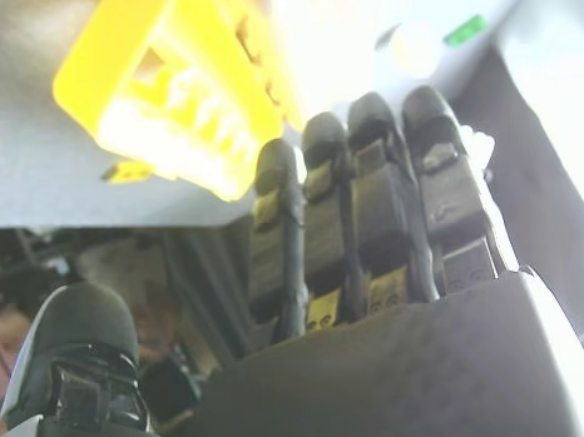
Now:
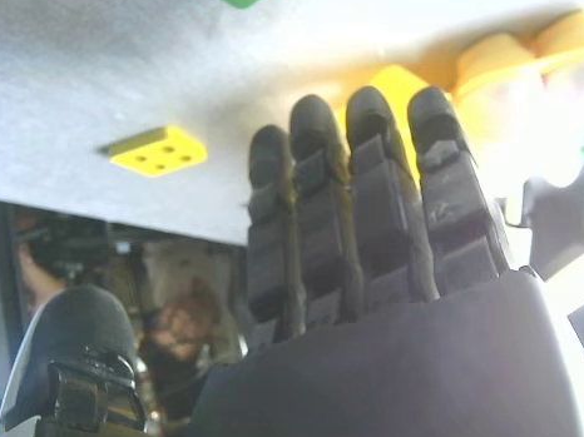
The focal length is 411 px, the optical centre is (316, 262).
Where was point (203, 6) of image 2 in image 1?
out of view
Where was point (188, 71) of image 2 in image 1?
out of view
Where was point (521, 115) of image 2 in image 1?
out of view
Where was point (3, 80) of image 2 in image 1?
out of view
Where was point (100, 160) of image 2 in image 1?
out of view
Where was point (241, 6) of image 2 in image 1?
out of view
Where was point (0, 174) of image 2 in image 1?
out of view
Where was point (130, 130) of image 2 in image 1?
out of view
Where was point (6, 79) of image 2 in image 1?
out of view
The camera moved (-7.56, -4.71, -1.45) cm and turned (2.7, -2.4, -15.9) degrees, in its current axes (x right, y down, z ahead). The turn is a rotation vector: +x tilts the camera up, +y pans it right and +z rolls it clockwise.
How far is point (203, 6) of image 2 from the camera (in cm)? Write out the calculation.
In image 1: out of view, so can't triangulate
Depth ≈ 14.6 cm
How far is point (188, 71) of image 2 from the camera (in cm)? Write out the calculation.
In image 1: out of view, so can't triangulate
Depth ≈ 17.9 cm
